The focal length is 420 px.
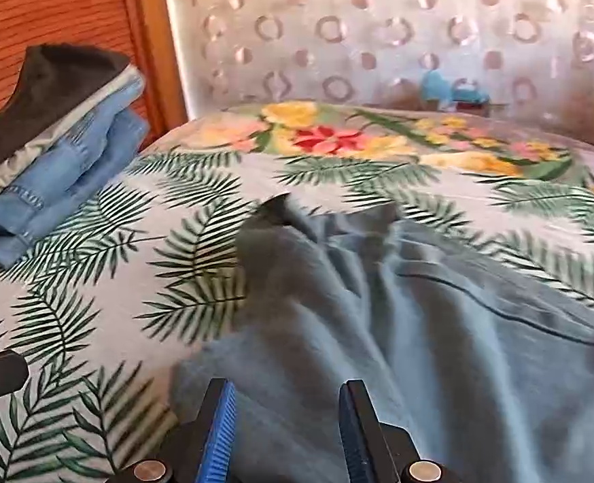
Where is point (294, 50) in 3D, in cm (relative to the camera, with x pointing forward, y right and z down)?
(201.9, -0.7, -99.0)

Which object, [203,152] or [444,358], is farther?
[203,152]

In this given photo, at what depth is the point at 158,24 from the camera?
1.99 metres

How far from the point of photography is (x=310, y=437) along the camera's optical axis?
0.14m

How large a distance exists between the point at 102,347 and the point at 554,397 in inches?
10.33

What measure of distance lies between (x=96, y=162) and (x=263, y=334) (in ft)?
1.08

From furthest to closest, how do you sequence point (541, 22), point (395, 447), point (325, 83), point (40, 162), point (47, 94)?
point (325, 83) > point (541, 22) > point (47, 94) > point (40, 162) > point (395, 447)

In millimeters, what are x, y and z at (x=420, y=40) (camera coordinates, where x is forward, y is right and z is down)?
(1788, 586, -970)

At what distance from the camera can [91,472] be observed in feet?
0.53

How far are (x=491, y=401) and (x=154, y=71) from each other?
1.48 m

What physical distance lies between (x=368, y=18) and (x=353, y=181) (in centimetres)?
177.9

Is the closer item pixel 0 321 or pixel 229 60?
pixel 0 321

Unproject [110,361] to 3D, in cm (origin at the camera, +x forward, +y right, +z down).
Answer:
(22.6, -11.2, 7.0)

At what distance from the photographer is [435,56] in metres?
1.80

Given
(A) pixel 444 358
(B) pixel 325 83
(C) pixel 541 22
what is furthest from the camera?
(B) pixel 325 83

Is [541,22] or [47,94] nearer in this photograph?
[47,94]

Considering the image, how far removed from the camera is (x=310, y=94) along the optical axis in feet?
6.96

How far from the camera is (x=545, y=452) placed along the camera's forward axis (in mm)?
148

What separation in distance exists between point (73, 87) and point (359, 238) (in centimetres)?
34.7

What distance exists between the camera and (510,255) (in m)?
0.27

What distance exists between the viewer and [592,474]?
134 millimetres

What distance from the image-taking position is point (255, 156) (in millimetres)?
459

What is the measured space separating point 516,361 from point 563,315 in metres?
0.05
